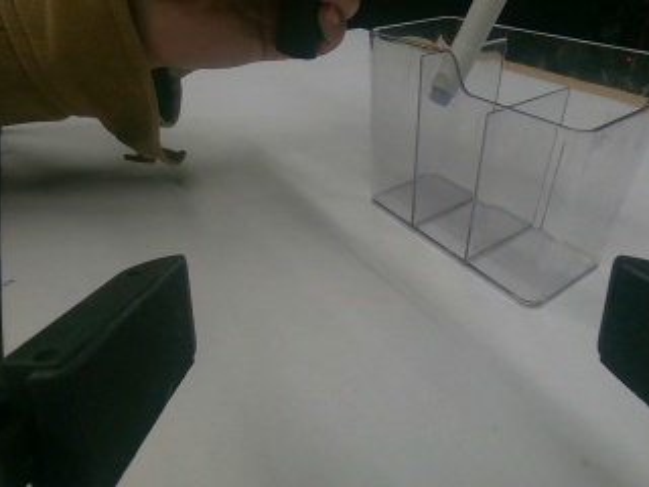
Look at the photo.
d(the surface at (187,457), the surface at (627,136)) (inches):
7.7
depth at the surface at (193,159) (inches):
13.6
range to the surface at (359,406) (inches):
6.5
